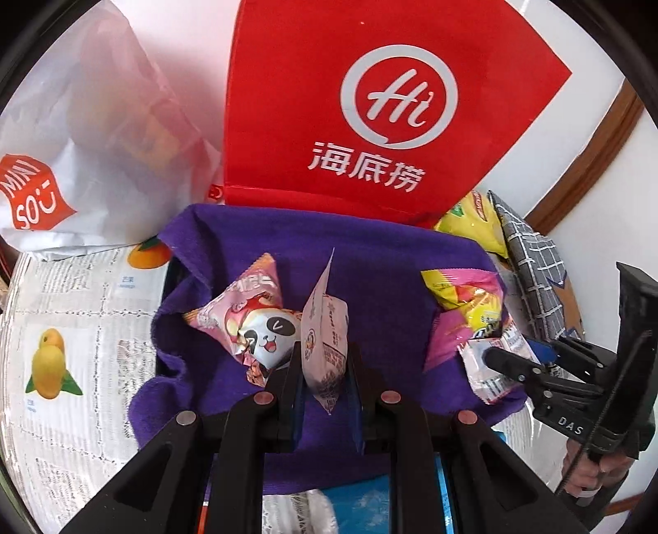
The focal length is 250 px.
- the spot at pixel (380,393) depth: 8.0 centimeters
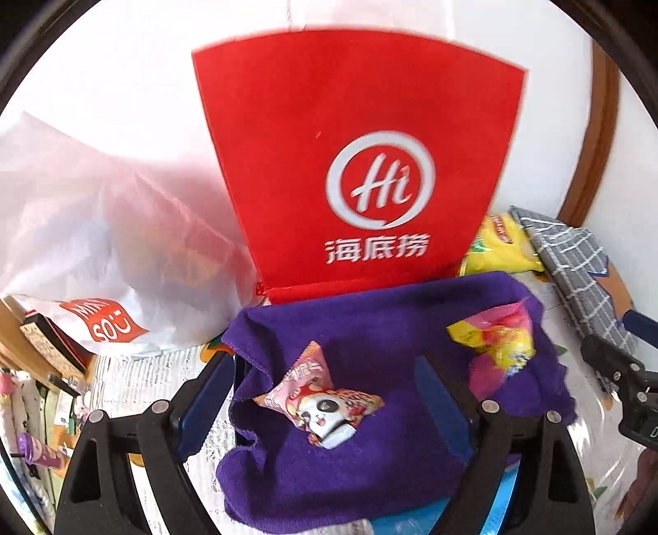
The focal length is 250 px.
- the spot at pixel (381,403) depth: 18.4 centimeters
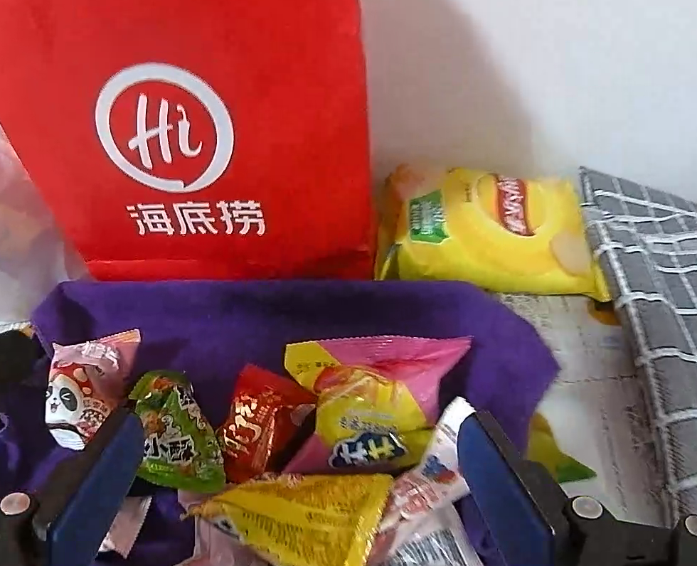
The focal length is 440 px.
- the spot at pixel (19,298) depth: 29.8 centimeters
